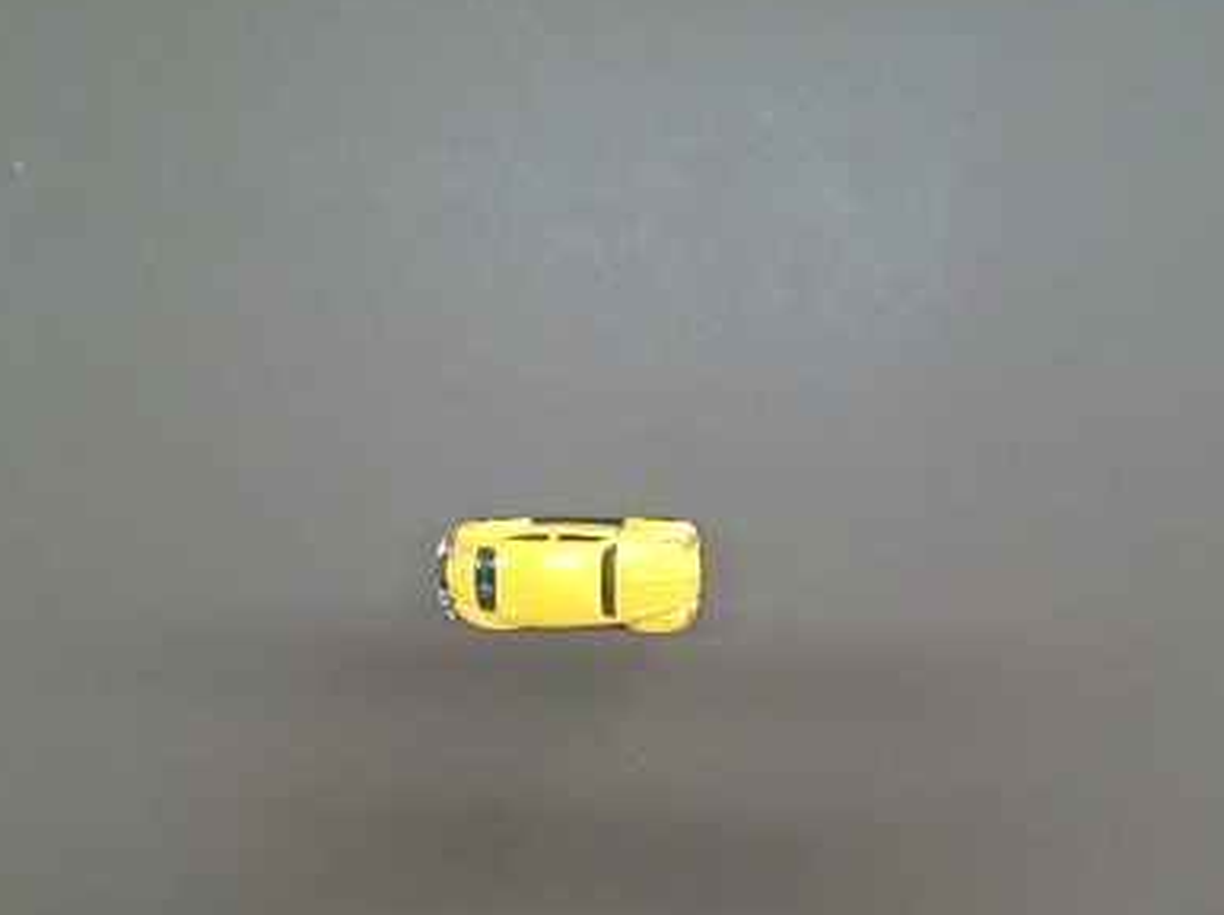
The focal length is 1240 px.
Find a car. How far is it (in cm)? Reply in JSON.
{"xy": [570, 576], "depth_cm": 49.4}
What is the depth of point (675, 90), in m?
0.489
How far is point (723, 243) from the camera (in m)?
0.501
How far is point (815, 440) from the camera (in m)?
0.516
